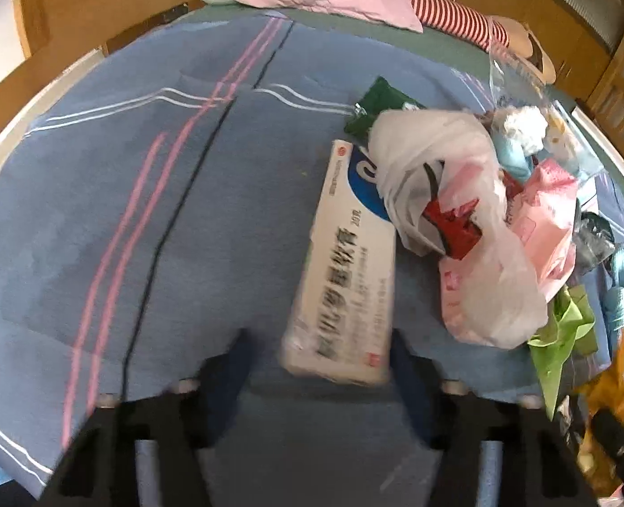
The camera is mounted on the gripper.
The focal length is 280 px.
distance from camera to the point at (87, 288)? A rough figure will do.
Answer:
Estimated at 4in.
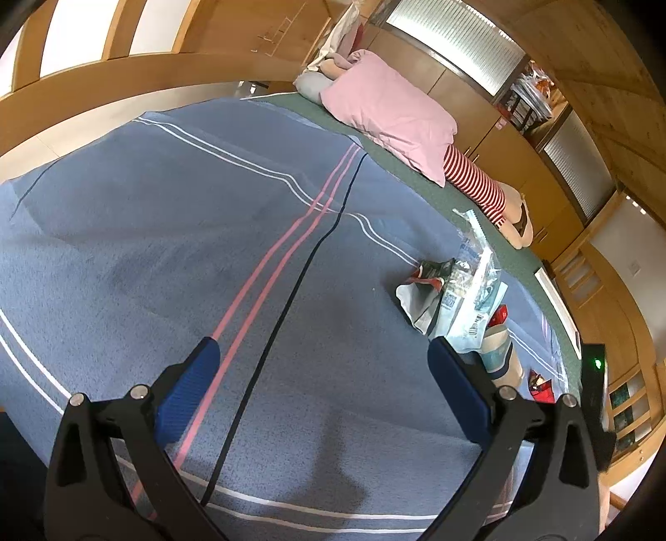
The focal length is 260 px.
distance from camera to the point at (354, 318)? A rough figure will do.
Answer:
Estimated at 9in.
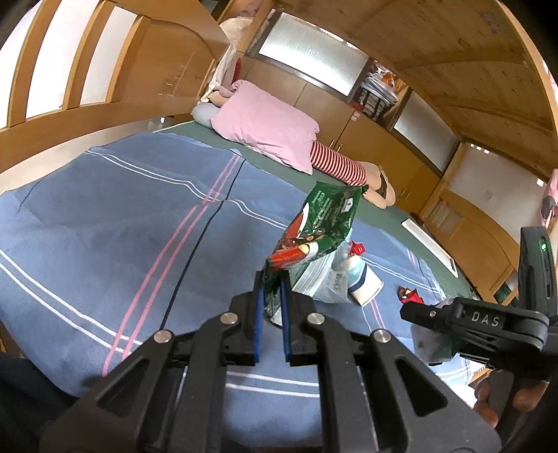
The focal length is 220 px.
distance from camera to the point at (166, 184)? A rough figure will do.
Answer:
Estimated at 14in.
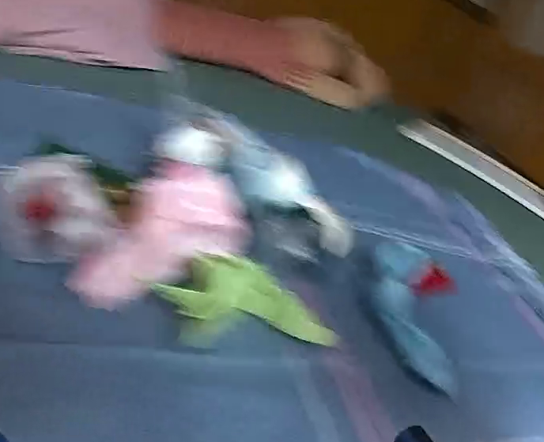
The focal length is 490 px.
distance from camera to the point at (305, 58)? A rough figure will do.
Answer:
Estimated at 48in.
